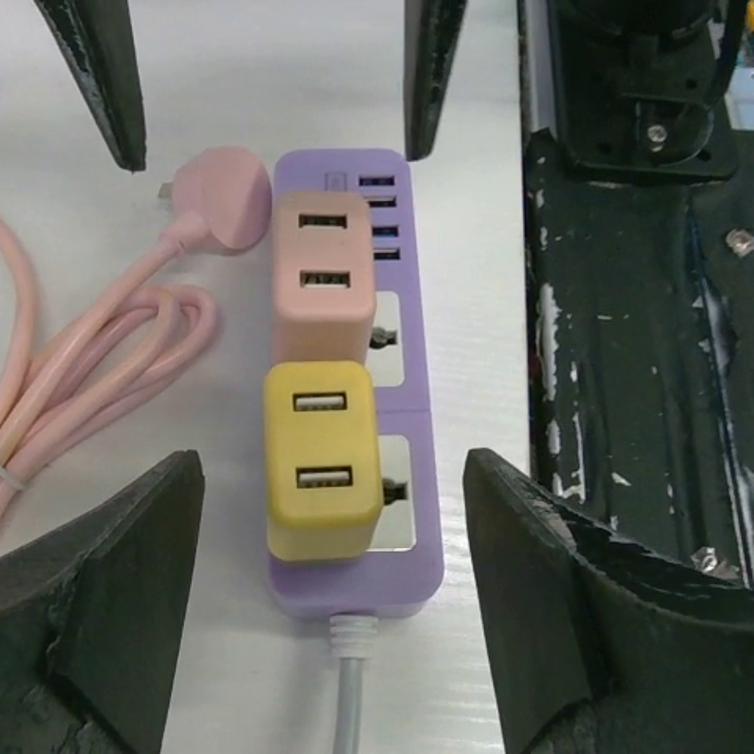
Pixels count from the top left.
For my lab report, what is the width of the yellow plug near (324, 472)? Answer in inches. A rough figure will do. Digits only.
1

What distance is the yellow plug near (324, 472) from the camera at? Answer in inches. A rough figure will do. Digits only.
6

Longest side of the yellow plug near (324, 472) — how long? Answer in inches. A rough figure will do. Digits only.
2

